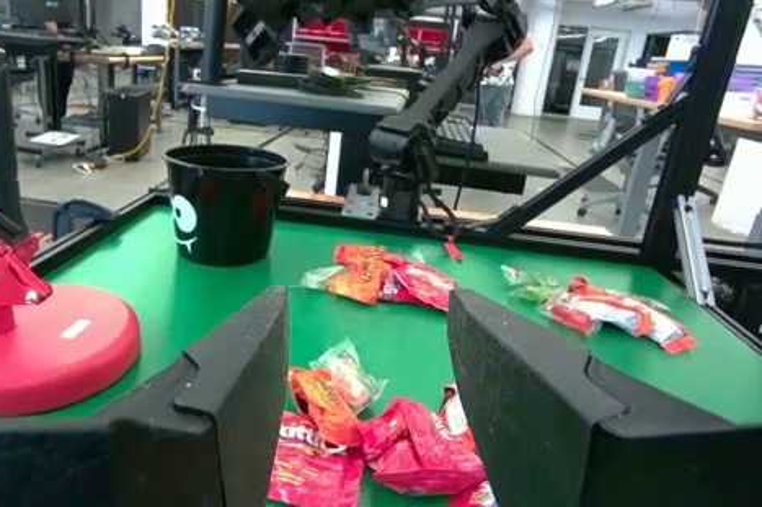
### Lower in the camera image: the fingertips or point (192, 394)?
In the camera image, point (192, 394) appears lower than the fingertips.

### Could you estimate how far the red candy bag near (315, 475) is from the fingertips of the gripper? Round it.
Measured at the fingertips, my distance to the red candy bag near (315, 475) is 24 centimetres.

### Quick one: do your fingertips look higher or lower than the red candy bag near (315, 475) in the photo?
In the photo, the fingertips appear higher than the red candy bag near (315, 475).

